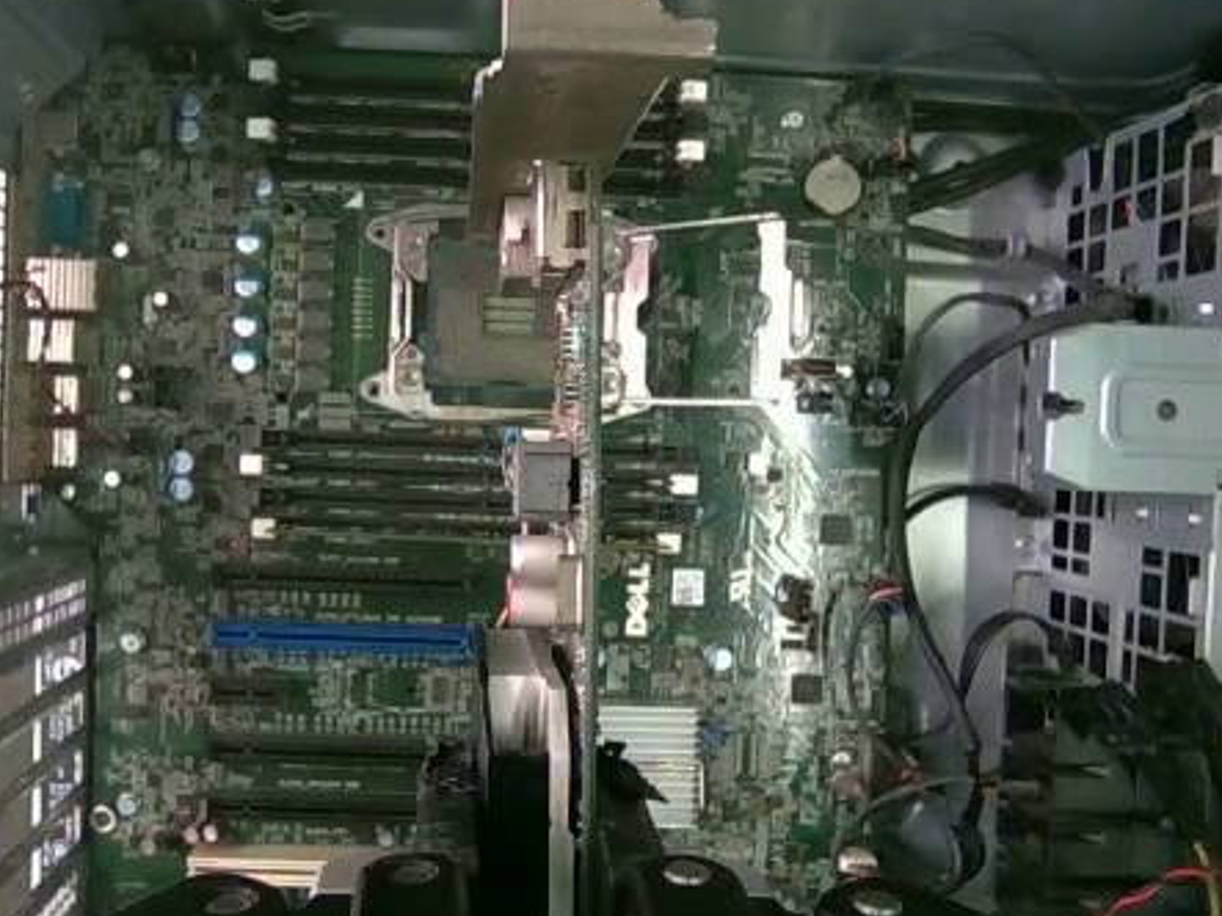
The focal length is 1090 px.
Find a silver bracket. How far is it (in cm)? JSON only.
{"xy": [1154, 406], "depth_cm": 31.4}
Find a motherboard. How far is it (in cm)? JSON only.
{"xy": [296, 500], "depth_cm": 38.3}
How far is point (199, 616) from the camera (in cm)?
38.7
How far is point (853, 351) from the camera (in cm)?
39.0
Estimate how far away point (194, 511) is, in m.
0.385
